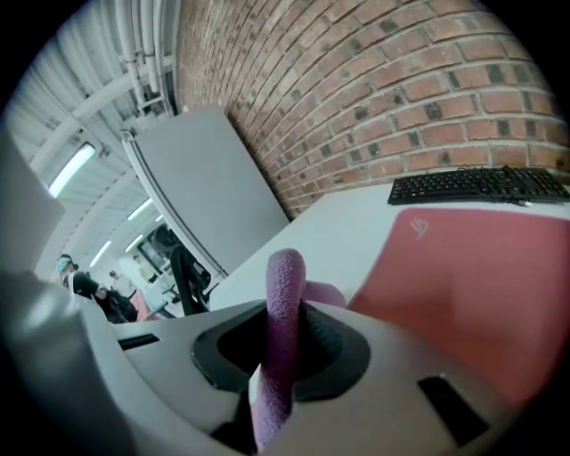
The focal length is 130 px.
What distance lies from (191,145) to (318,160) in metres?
0.614

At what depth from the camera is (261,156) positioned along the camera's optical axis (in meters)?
0.743

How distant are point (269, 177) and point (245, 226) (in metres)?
0.365

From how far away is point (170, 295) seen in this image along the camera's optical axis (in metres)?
1.340

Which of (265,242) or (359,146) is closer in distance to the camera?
(359,146)

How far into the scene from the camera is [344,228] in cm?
29.8

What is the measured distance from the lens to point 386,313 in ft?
0.377

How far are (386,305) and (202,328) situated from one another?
0.579 feet

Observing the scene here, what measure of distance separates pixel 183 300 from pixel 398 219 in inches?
36.67

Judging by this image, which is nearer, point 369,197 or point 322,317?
point 322,317

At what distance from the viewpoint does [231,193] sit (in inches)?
25.86

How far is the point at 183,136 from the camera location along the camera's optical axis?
0.488 metres

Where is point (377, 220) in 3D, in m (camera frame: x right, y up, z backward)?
(0.193, 0.028, -0.252)

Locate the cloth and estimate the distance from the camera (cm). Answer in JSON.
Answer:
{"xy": [285, 295], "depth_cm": 9.0}

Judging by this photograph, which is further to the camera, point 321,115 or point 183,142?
point 183,142

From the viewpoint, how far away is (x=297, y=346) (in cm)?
8.0

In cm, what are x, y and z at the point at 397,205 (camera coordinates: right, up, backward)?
(25.0, 6.3, -24.7)

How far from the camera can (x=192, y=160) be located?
534 mm
